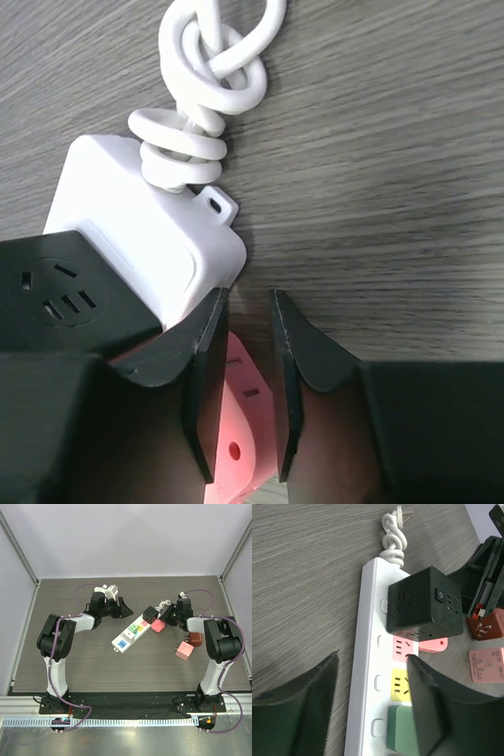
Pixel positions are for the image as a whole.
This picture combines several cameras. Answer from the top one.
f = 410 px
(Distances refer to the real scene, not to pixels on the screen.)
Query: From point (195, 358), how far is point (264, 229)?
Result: 7.3 cm
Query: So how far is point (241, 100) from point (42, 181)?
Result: 15.0 cm
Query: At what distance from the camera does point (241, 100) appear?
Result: 12.8 cm
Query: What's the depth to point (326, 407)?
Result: 4.5 cm
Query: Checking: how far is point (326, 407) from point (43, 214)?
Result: 22.8 cm
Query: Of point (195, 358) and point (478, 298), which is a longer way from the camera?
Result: Point (478, 298)
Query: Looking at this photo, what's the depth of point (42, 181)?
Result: 22.6 cm
